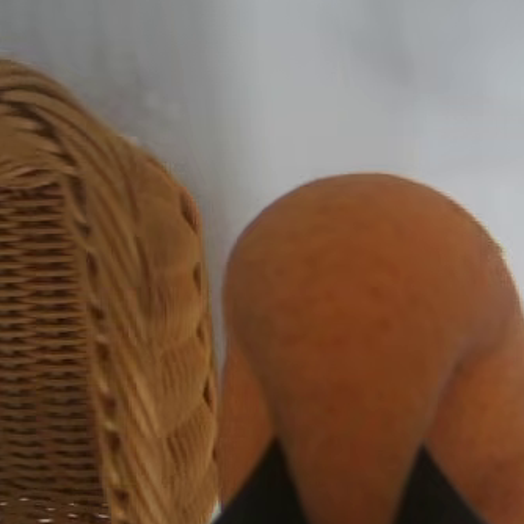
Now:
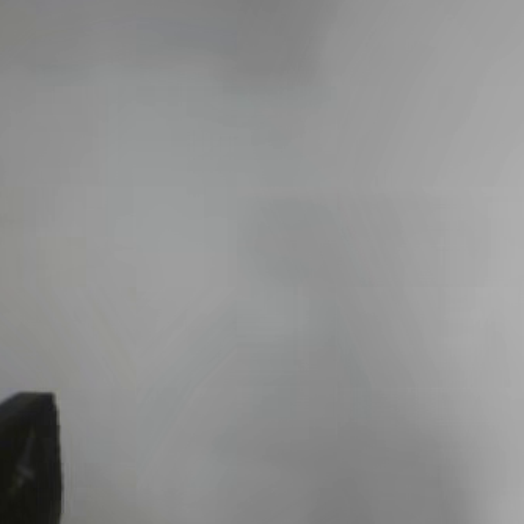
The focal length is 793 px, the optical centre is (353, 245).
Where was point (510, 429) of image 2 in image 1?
out of view
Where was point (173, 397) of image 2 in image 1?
out of view
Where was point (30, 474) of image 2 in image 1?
on the gripper
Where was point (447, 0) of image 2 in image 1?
out of view
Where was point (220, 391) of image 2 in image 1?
out of view
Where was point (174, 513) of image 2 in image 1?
out of view
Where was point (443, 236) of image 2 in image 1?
out of view
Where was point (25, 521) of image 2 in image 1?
on the gripper
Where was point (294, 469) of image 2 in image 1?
out of view
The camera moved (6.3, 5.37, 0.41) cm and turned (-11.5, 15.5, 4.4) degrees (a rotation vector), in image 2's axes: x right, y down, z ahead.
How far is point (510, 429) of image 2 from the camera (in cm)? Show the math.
Match in image 1: out of view, so can't triangulate
Depth by eye ≈ 29.9 cm
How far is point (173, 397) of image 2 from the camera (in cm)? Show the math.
Match in image 1: out of view, so can't triangulate
Depth by eye ≈ 30.0 cm
